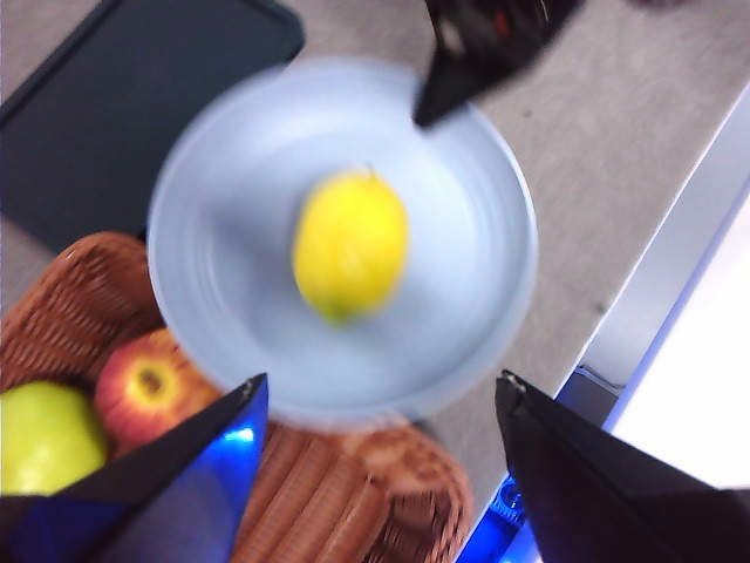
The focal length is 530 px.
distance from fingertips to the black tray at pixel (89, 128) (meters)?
I'd put it at 0.398 m.

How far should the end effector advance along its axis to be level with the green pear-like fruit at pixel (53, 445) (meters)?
Roughly 0.132 m ahead of the tips.

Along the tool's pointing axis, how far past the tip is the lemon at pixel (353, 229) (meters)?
Roughly 0.122 m.

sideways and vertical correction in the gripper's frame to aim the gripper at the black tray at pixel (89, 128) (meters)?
Go 0.231 m left and 0.038 m up.

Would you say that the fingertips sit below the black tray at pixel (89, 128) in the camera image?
Yes.

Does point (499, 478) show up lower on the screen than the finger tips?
Yes.

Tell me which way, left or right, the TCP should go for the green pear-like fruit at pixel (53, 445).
My answer: left.

